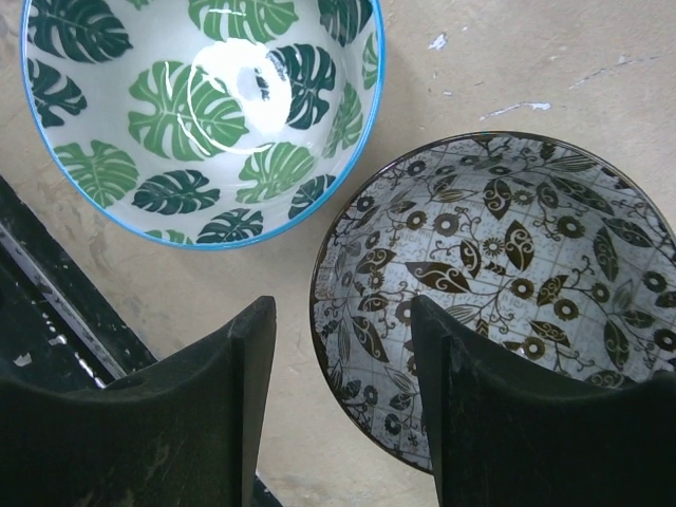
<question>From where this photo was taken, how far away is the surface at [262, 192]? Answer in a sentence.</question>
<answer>Measured from the camera, the surface at [262, 192] is 16.9 centimetres away.</answer>
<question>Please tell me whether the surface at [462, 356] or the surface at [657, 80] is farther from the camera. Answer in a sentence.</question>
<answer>Checking the surface at [462, 356] against the surface at [657, 80], the farther from the camera turns out to be the surface at [657, 80].</answer>
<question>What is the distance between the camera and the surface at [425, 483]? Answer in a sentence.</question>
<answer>Along the camera's viewing axis, the surface at [425, 483] is 22.5 centimetres out.</answer>
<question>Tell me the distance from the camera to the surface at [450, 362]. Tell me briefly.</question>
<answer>The depth of the surface at [450, 362] is 9.2 centimetres.</answer>
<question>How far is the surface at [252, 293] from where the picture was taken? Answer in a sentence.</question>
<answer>The distance between the lens and the surface at [252, 293] is 22.4 centimetres.</answer>
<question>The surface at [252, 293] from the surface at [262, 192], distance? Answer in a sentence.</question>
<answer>The 3D distance between the surface at [252, 293] and the surface at [262, 192] comes to 7.3 centimetres.</answer>
